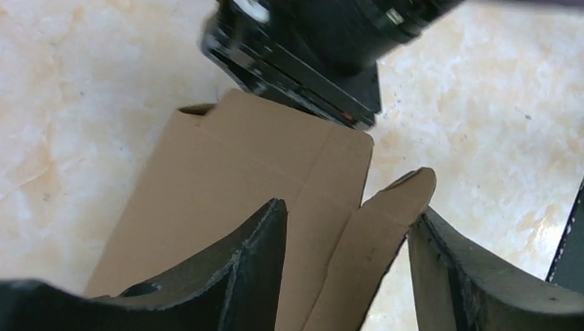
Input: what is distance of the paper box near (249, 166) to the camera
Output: roughly 20.9 cm
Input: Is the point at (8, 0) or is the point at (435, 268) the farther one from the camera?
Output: the point at (8, 0)
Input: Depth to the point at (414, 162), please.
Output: roughly 39.1 cm
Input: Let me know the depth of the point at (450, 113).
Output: roughly 39.9 cm
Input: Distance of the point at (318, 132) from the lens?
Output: roughly 19.7 cm
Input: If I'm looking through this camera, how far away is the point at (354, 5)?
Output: roughly 17.8 cm
